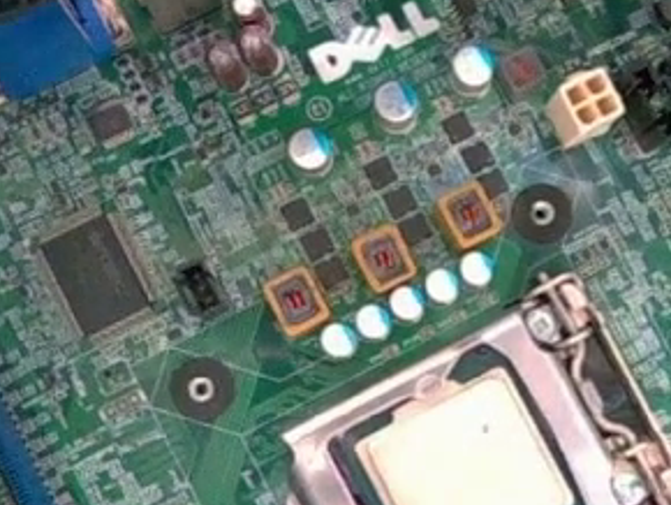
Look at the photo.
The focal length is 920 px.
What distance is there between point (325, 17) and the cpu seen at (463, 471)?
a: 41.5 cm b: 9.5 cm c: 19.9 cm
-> b
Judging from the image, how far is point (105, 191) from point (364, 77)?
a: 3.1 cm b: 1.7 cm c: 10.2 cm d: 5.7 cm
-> d
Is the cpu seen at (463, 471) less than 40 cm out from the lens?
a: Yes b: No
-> a
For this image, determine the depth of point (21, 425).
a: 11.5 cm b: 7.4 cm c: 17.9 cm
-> c
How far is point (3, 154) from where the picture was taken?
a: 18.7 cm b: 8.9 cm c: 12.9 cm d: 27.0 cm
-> a
